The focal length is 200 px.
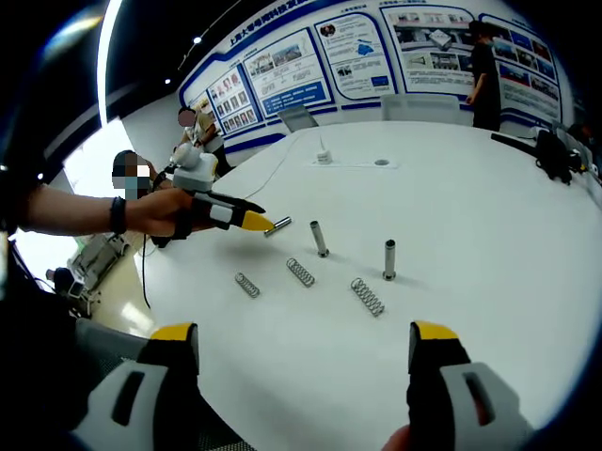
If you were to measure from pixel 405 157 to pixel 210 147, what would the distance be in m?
2.340

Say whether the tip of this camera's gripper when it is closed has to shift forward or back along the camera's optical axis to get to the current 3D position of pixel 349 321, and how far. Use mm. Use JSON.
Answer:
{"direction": "forward", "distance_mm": 75}

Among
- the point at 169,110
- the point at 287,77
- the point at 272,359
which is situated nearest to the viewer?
the point at 272,359

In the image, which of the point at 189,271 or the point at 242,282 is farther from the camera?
the point at 189,271

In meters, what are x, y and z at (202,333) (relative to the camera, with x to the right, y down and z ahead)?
(-0.150, 0.148, 0.235)

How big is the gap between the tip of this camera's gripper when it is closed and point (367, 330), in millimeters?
97

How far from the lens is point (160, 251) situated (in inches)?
19.20

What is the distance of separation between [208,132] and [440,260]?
8.078 ft

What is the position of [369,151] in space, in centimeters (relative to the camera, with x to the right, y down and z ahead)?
(20.0, -25.2, 55.7)

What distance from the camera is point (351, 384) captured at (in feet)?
0.475

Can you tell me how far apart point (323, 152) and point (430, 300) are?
1.551ft

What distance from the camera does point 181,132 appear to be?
11.853 ft

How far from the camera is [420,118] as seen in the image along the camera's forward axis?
0.751 meters

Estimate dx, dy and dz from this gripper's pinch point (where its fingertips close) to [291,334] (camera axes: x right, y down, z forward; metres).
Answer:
(-0.020, 0.057, 0.082)

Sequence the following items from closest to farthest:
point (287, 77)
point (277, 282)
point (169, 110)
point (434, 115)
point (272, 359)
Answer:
1. point (272, 359)
2. point (277, 282)
3. point (434, 115)
4. point (287, 77)
5. point (169, 110)

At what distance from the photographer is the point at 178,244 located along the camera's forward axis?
470 mm

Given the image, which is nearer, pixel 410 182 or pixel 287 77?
pixel 410 182

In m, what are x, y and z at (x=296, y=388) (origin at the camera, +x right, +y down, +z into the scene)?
(-0.008, 0.158, 0.155)

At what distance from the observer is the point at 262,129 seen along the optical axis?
278.3cm

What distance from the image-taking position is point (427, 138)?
0.546 m

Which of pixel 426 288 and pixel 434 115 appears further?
pixel 434 115

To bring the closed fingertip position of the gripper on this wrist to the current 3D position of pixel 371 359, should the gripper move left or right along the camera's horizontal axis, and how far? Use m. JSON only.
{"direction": "right", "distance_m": 0.062}

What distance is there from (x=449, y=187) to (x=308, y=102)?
7.806ft

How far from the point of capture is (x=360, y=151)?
575mm

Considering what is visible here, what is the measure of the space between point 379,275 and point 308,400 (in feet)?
0.557

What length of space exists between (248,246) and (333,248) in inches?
6.42

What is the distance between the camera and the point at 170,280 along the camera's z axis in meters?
0.356
